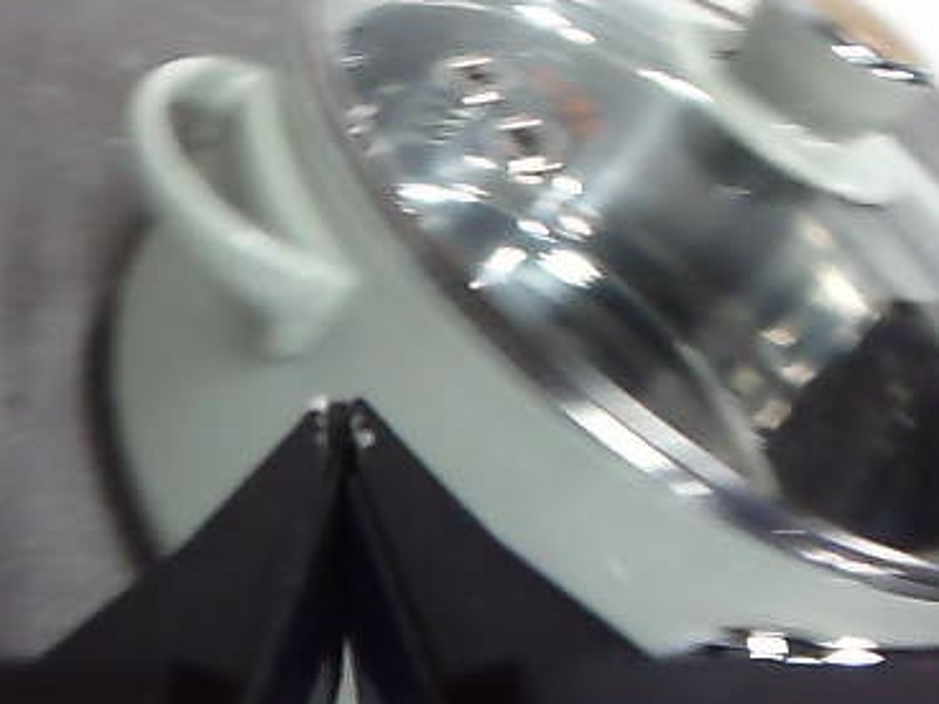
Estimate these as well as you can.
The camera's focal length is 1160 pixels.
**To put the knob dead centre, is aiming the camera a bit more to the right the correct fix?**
Yes

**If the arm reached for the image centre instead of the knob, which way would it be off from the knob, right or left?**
Left

